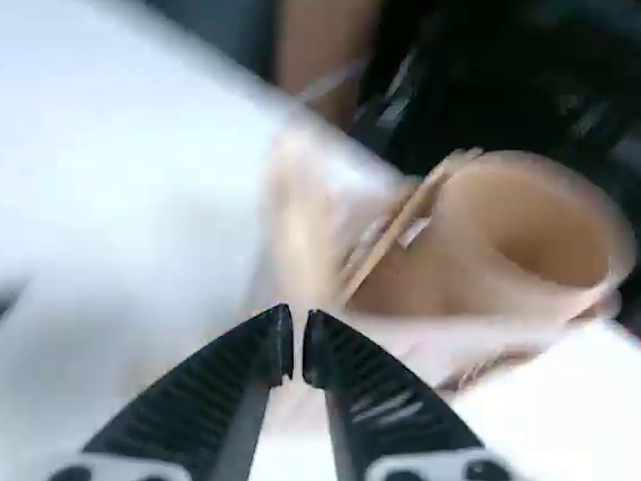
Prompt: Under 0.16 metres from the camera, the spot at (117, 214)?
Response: No

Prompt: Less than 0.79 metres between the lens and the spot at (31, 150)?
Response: Yes

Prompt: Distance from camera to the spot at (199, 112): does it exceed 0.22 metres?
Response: Yes

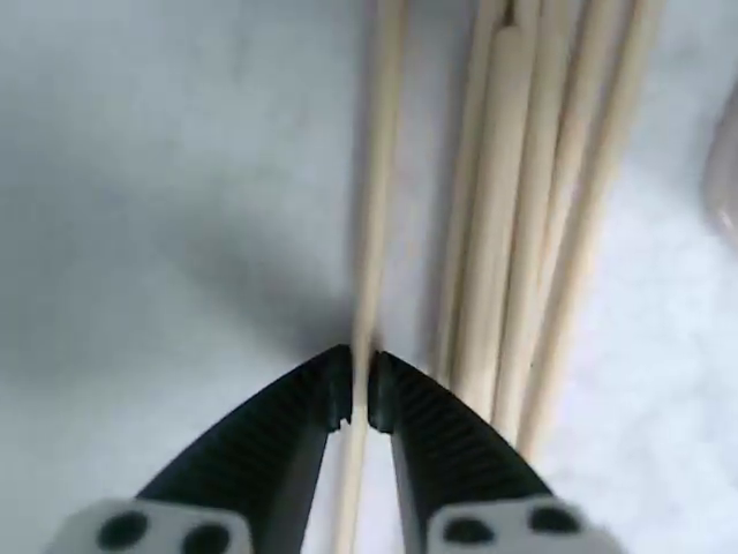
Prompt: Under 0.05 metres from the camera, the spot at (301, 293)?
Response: No

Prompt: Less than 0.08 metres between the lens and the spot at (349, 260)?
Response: No

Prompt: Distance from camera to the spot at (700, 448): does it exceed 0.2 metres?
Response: No

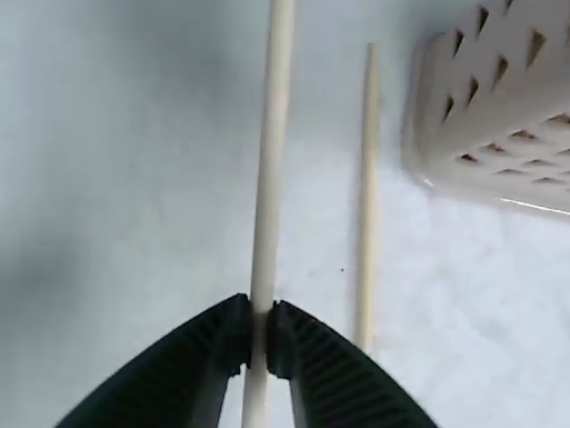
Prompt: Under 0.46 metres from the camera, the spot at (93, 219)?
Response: Yes

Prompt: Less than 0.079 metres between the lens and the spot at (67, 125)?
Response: No

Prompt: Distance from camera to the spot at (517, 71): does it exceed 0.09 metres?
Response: Yes

